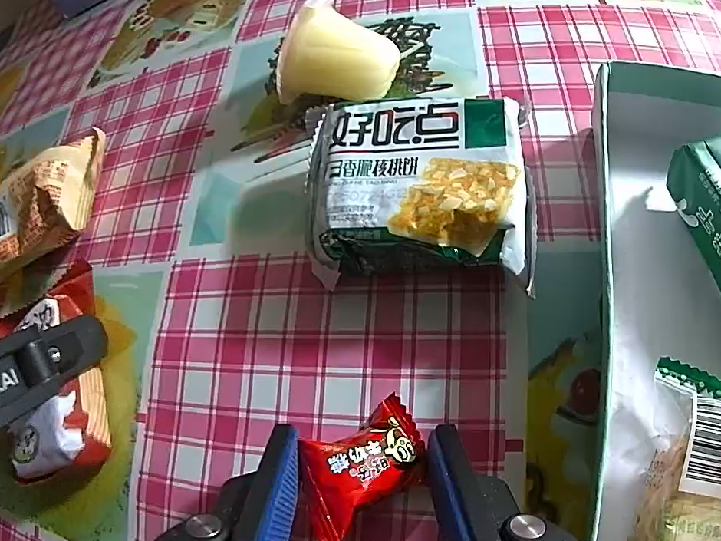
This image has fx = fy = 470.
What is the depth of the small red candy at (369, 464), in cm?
12.0
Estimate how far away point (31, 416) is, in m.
0.135
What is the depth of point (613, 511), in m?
0.104
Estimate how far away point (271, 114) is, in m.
0.184
